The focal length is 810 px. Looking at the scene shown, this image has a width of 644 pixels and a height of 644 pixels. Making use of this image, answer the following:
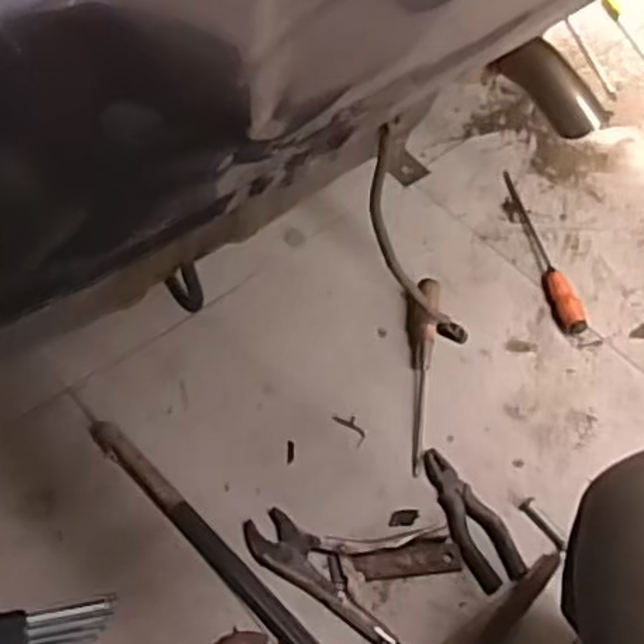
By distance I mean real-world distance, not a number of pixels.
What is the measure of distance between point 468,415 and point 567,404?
12.9 centimetres

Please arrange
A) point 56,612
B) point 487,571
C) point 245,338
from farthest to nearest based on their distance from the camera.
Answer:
point 245,338 → point 487,571 → point 56,612

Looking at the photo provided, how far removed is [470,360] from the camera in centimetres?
105.9

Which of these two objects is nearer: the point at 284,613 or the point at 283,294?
the point at 284,613

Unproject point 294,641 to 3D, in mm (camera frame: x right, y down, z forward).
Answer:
(-29, 331, 812)

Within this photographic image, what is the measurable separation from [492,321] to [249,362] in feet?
1.077

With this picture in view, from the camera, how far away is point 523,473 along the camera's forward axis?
0.977 m

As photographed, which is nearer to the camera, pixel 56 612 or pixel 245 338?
pixel 56 612

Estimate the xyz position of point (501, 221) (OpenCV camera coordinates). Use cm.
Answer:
(25.0, -13.7, 119.9)

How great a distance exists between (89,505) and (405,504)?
35.8 cm

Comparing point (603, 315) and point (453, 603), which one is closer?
point (453, 603)

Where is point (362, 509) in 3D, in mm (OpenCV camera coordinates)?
(44, 216, 918)

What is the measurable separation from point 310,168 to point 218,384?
404mm

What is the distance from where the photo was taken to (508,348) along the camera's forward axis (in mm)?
1077

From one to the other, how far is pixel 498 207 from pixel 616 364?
0.287 m

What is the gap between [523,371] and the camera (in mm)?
1060

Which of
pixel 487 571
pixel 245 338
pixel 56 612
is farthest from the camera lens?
pixel 245 338

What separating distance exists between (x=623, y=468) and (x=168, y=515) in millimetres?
480

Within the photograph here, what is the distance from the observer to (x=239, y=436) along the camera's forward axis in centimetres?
95.4

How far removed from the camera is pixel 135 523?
0.870m

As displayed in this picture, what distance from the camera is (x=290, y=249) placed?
3.749ft

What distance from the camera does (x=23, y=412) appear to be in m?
0.921

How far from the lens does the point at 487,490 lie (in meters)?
0.956
